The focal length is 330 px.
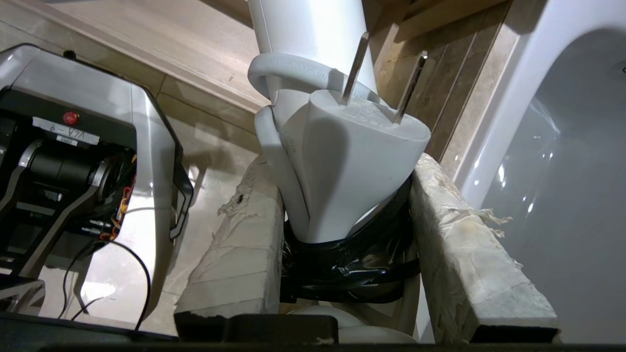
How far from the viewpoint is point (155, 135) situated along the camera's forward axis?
0.66m

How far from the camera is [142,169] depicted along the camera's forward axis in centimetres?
63.9

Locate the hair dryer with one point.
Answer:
[313, 39]

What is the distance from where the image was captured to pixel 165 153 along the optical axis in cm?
67.3

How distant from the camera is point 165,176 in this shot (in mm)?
675

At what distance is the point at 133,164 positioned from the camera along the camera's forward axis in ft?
2.09

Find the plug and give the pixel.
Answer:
(361, 156)

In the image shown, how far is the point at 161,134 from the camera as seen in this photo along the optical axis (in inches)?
26.01
